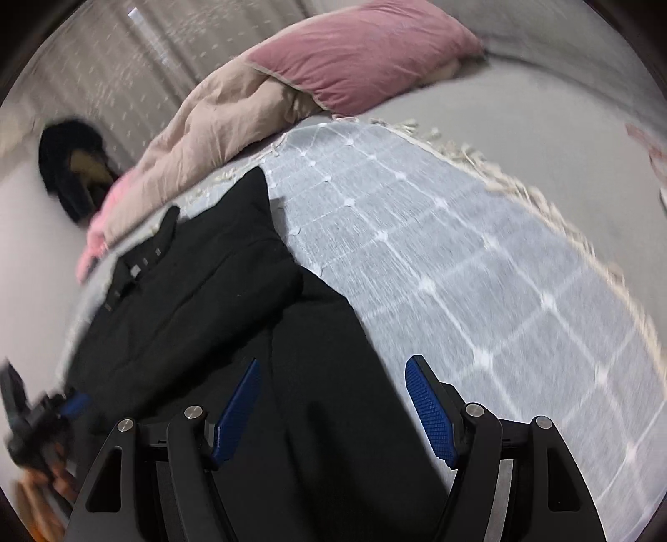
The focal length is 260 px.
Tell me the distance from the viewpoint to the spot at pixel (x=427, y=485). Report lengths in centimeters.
10.7 centimeters.
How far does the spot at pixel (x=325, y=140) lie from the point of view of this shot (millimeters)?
402 millimeters.
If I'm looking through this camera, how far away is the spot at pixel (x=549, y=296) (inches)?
5.6 inches.
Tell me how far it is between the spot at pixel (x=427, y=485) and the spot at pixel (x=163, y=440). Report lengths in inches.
5.2 inches.
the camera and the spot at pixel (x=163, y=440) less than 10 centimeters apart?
Yes.
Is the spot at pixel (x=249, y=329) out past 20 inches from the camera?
No.
